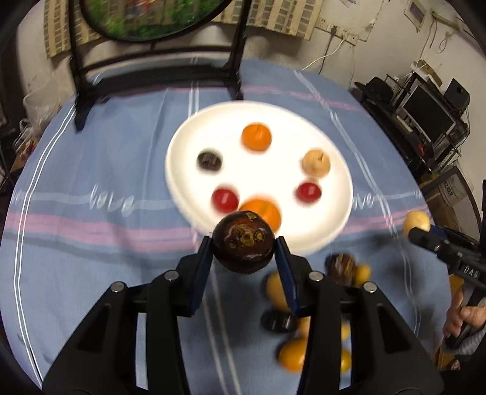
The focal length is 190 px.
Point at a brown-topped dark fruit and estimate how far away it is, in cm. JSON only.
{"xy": [243, 239], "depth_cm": 11.0}
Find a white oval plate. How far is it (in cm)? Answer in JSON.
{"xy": [274, 173], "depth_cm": 26.0}
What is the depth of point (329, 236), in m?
0.188
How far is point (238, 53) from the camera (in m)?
0.299
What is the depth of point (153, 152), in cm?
24.3
